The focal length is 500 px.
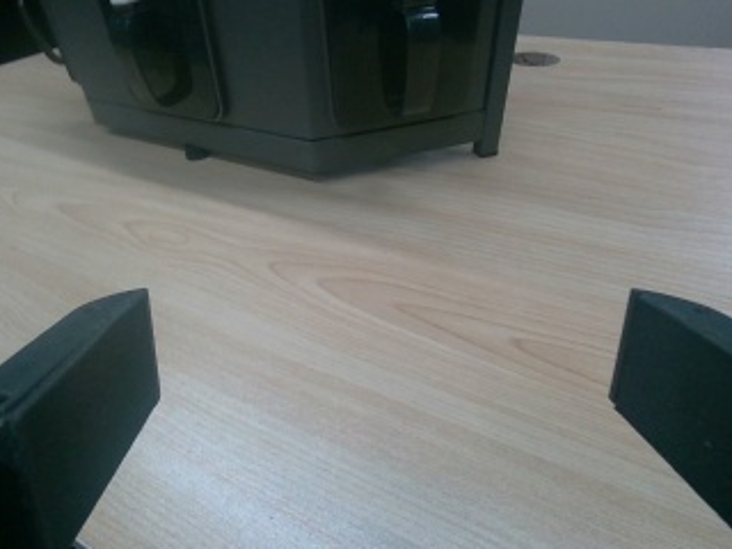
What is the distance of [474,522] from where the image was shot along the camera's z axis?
0.139 meters

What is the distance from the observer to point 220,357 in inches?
7.43

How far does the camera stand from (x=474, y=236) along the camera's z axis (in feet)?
0.821

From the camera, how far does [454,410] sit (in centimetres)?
16.9

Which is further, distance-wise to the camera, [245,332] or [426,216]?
[426,216]

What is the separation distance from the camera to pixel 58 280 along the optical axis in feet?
0.752

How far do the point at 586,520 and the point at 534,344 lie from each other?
6.7 cm

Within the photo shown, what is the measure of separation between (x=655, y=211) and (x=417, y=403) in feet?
0.589

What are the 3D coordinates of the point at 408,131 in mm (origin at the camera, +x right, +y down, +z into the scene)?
(24, -83, 292)

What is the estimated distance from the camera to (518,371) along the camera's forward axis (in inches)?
7.15

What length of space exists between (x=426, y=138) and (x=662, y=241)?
0.135 metres

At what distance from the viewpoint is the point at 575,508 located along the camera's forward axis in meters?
0.142

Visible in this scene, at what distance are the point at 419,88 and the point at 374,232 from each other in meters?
0.075

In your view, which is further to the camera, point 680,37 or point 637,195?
point 680,37

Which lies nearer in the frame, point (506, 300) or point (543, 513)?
point (543, 513)

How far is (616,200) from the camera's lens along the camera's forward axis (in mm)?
274

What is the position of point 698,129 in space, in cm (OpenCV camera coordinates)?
(22.4, -9.8, 34.5)

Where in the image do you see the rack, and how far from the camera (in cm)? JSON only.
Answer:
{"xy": [303, 78], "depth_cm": 25.6}
